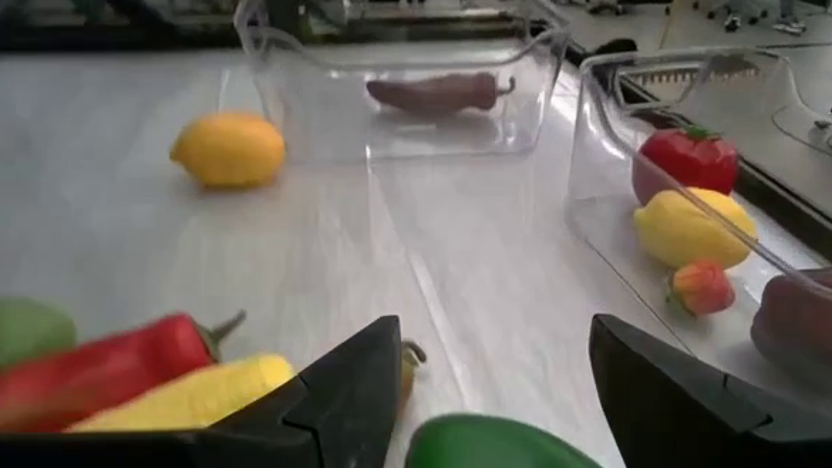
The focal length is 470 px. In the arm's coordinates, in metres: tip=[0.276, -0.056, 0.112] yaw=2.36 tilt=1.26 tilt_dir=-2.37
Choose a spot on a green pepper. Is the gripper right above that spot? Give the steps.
Green pepper: pixel (32, 327)
Spot straight below the gripper: below the image
Gap right in the image ≈ -0.208 m
Gap up in the image ≈ 0.079 m
Image right, in the arm's axes = (cos(yaw), sin(yaw)) = (cos(2.36), sin(2.36)) = (-0.710, 0.704)
Image up, in the arm's axes = (-sin(yaw), cos(yaw)) = (-0.704, -0.710)
Move = gap right × image right + gap up × image up = -0.208 × (-0.710, 0.704) + 0.079 × (-0.704, -0.710) = (0.092, -0.203) m
Goal = tip + move = (0.276, -0.056) + (0.092, -0.203) = (0.368, -0.259) m
Length of the move = √(0.092² + (-0.203)²) = 0.223 m
Lined up (within 0.02 m)? 0.223 ≥ 0.02, so no
